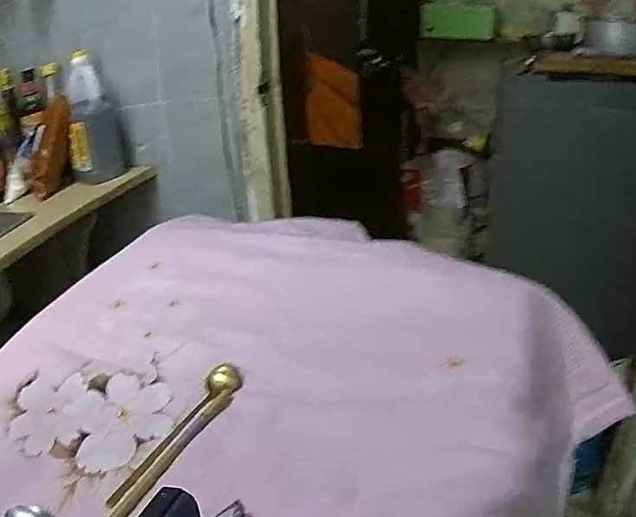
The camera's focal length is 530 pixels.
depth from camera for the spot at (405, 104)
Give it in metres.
about 1.62 metres
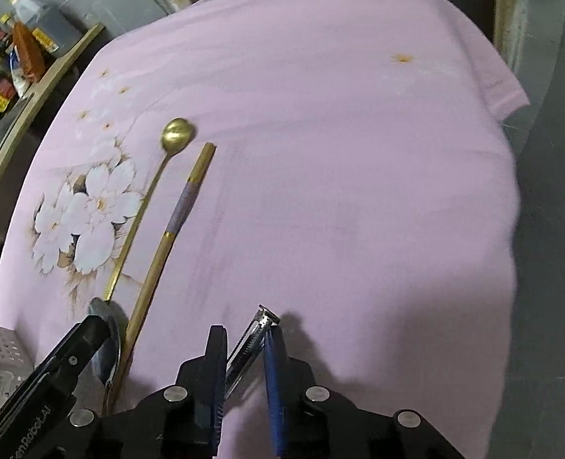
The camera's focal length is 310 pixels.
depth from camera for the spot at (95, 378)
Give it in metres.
about 0.15 metres
